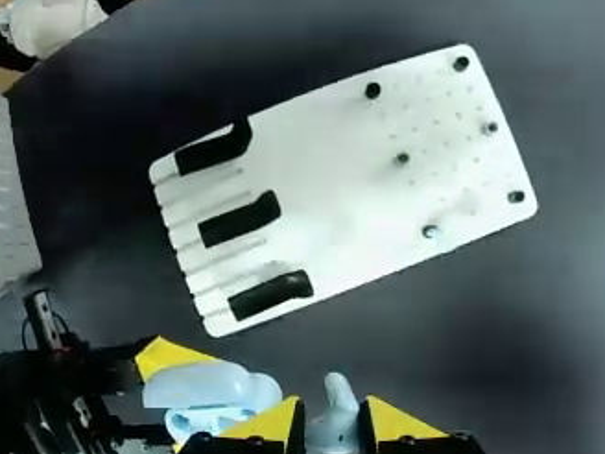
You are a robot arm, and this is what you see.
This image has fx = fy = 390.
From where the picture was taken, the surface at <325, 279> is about 30.5 centimetres away.
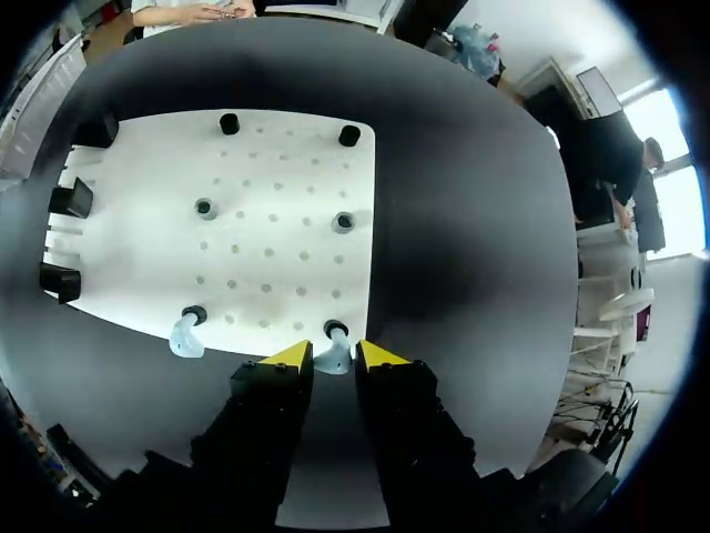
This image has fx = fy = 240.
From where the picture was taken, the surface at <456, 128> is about 18.2 centimetres away.
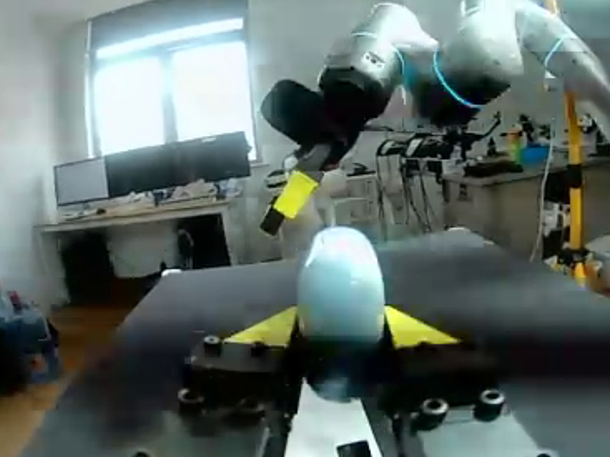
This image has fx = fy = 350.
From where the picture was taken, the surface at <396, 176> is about 239.2 centimetres away.
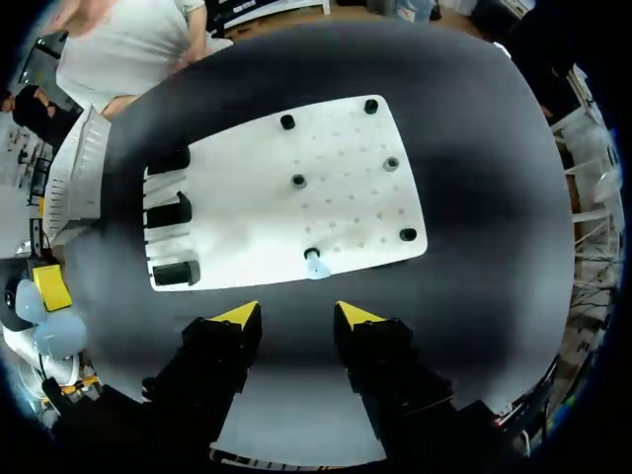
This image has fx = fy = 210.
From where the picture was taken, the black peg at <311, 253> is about 16.3 centimetres away.
